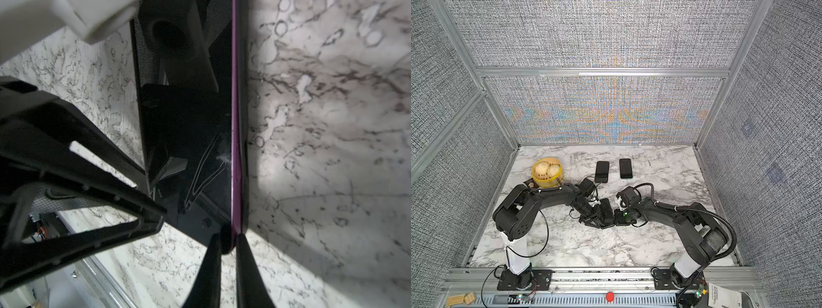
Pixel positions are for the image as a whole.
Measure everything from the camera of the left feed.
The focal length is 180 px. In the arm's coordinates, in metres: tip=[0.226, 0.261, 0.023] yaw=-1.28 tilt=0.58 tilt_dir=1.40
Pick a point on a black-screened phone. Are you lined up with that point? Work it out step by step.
Black-screened phone: pixel (190, 142)
Going straight down, the gripper lands at: (231, 240)
Error right in the picture ≈ -0.026 m
Error up in the picture ≈ 0.047 m
Picture right, in the arm's axes = (cos(yaw), sin(yaw)) = (cos(-1.28), sin(-1.28)) = (0.287, -0.958)
Picture up, in the arm's axes = (-sin(yaw), cos(yaw)) = (0.958, 0.287)
Move = error right × picture right + error up × picture up = -0.026 × (0.287, -0.958) + 0.047 × (0.958, 0.287) = (0.038, 0.038) m
Goal = tip + move = (0.226, 0.261) + (0.038, 0.038) = (0.264, 0.299) m
Length of the move = √(0.038² + 0.038²) = 0.054 m
Lined up (within 0.02 m)? 0.054 ≥ 0.02, so no
